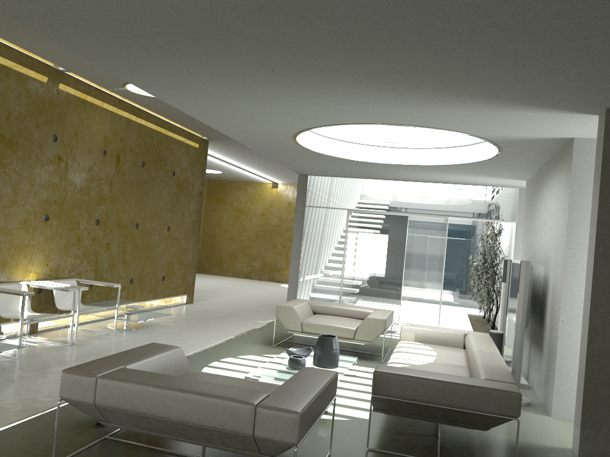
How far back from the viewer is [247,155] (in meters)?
12.1

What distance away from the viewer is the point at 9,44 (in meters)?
5.83

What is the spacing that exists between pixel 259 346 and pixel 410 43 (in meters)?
4.91

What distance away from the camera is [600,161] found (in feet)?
13.6

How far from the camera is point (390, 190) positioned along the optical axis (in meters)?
9.51

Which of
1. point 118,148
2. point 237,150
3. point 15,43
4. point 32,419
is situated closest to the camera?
point 32,419

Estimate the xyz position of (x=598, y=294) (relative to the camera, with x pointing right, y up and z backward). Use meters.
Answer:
(2.26, -0.51, -4.06)

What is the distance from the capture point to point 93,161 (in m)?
7.36

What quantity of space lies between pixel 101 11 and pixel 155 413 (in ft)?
7.72

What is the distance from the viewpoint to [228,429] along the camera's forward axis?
2.83m

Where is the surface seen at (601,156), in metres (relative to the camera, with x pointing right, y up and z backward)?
(2.31, 0.56, -4.12)

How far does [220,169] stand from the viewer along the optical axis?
1531 centimetres

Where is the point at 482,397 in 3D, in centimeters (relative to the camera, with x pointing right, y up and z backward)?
(122, -116, -363)

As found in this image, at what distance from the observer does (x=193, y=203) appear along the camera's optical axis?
1034 cm

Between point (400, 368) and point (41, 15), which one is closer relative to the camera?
point (41, 15)

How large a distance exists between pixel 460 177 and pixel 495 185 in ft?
3.17

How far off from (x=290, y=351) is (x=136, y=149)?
4.55 m

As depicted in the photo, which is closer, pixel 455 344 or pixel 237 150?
pixel 455 344

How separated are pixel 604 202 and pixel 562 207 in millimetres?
1324

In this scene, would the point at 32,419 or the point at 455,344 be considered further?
the point at 455,344

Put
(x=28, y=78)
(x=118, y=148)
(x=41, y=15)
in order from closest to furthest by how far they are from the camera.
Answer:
1. (x=41, y=15)
2. (x=28, y=78)
3. (x=118, y=148)

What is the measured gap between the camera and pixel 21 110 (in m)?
6.07

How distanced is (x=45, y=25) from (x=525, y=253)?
6.59 metres
